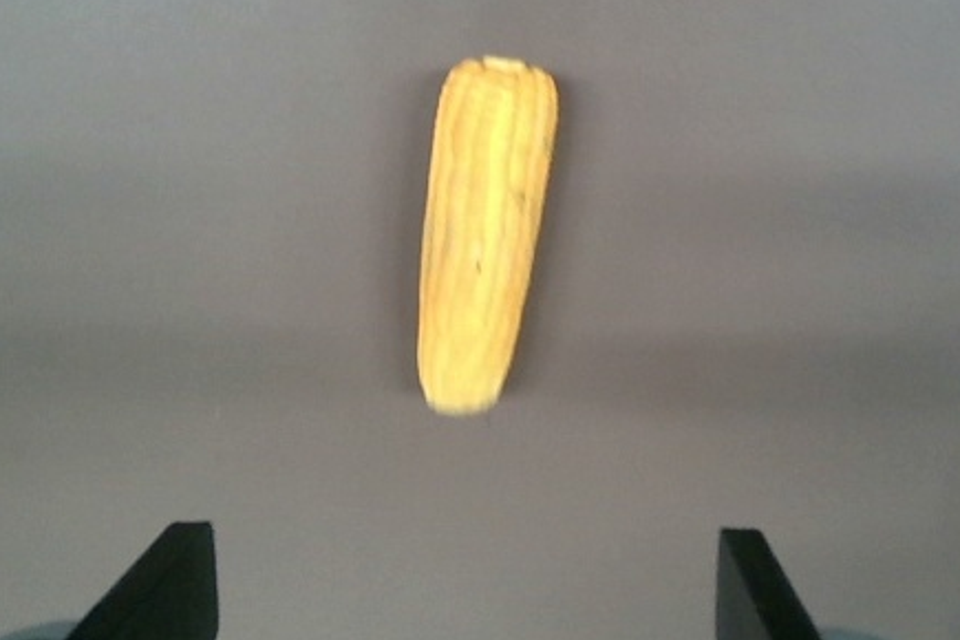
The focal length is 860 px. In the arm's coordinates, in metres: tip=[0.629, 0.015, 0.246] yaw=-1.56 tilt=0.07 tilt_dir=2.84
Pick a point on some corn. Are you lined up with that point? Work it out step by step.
Corn: pixel (486, 239)
Where the gripper would land: (511, 288)
Error right in the picture ≈ -0.010 m
Error up in the picture ≈ 0.023 m
Picture right, in the arm's axes = (cos(yaw), sin(yaw)) = (cos(-1.56), sin(-1.56)) = (0.011, -1.000)
Picture up, in the arm's axes = (-sin(yaw), cos(yaw)) = (1.000, 0.011)
Move = error right · picture right + error up · picture up = -0.010 · (0.011, -1.000) + 0.023 · (1.000, 0.011) = (0.023, 0.010) m
New position = tip + move = (0.629, 0.015) + (0.023, 0.010) = (0.652, 0.025) m
Length of the move = √(0.023² + 0.010²) = 0.025 m
Lined up (within 0.02 m)? 0.025 ≥ 0.02, so no
